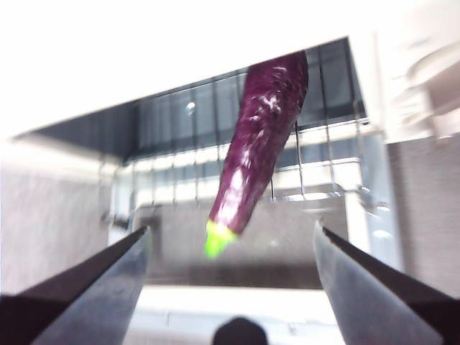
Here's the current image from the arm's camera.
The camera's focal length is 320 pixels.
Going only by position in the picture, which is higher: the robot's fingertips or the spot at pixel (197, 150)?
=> The spot at pixel (197, 150) is higher in the picture.
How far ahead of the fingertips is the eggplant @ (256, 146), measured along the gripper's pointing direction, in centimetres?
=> Looks like 9.8 cm.
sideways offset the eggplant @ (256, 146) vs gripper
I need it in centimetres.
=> Looks like 1.5 cm right.
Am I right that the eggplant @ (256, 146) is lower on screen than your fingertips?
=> No.
